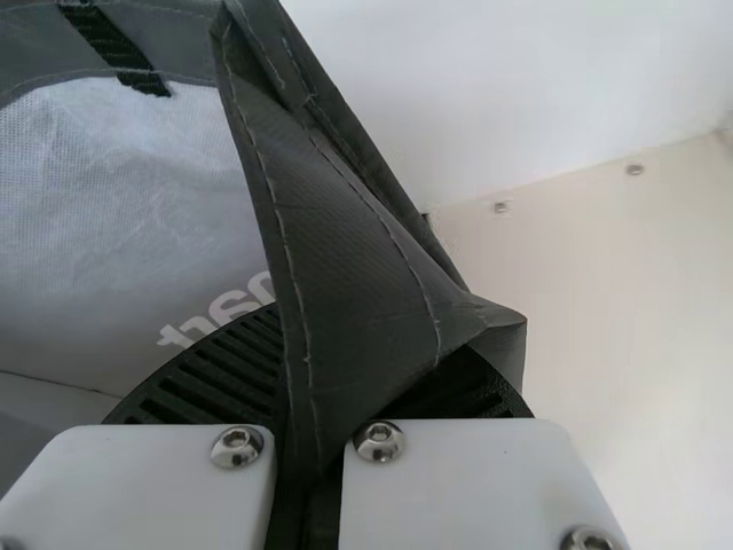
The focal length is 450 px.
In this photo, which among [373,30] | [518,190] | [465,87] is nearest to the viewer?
[373,30]

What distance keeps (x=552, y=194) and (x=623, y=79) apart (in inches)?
5.23

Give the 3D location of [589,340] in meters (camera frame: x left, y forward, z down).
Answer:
(-0.206, 0.416, 0.062)

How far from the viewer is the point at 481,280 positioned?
47.3 centimetres

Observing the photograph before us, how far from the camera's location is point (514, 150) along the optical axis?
1.466 ft

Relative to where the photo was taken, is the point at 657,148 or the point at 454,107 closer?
the point at 454,107

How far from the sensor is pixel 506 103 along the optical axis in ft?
1.279

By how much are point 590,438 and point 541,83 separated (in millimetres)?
305

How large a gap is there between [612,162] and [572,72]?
5.99 inches

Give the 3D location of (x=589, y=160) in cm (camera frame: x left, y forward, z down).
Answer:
(-23.7, 47.7, -12.1)

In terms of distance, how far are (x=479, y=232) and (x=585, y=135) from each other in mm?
140

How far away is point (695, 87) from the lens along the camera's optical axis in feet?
1.317

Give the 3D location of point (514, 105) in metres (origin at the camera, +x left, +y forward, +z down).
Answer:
(-0.130, 0.394, -0.148)

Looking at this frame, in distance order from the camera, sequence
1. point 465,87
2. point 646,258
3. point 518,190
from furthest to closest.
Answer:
point 518,190
point 646,258
point 465,87

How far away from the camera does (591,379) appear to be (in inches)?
15.83

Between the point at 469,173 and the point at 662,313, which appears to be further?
the point at 469,173

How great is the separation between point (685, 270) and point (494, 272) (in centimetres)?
17.3

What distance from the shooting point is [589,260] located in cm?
44.6

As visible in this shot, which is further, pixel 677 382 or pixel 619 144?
pixel 619 144

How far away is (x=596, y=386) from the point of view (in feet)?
1.309

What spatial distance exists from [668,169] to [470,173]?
20.2 centimetres

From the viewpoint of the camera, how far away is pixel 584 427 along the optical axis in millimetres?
389

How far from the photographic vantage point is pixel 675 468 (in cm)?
35.8
